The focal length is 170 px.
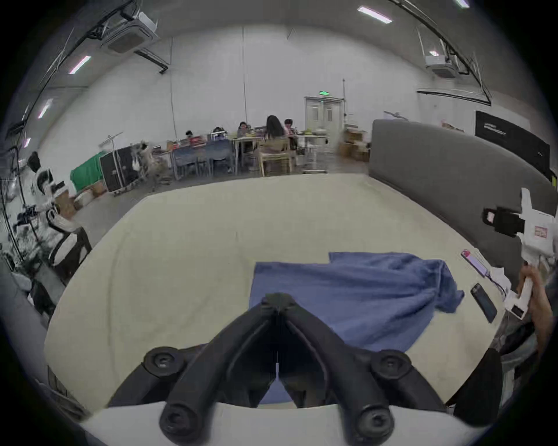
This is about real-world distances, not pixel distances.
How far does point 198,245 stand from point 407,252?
76.0cm

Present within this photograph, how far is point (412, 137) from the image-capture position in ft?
2.394

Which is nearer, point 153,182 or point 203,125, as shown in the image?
point 153,182

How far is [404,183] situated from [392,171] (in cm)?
14.8

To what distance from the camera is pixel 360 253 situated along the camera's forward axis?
0.489 metres

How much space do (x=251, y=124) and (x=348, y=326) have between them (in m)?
6.015

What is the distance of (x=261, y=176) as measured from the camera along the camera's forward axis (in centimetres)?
308.6

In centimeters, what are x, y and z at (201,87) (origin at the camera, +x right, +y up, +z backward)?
(-259.6, 457.9, -388.6)

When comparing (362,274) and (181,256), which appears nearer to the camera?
(362,274)

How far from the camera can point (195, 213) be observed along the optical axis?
0.777 m

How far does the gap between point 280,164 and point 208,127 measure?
3.232 m

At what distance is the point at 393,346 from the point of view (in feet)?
0.740

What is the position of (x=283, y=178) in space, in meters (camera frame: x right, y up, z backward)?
(0.034, 0.344, -1.218)

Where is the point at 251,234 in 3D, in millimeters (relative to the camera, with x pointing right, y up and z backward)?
(-105, -41, -610)

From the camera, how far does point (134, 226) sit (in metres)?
0.695

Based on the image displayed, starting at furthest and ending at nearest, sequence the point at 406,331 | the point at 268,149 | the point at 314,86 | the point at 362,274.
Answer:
the point at 314,86
the point at 268,149
the point at 362,274
the point at 406,331

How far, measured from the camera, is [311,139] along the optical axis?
116.41 inches

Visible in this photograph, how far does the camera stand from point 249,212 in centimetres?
76.1

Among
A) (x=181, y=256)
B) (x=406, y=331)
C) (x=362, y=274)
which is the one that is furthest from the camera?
(x=181, y=256)

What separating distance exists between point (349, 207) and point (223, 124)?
5647 mm

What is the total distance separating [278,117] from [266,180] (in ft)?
16.618

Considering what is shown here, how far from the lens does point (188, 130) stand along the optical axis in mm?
4591

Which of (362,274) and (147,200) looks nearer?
(362,274)
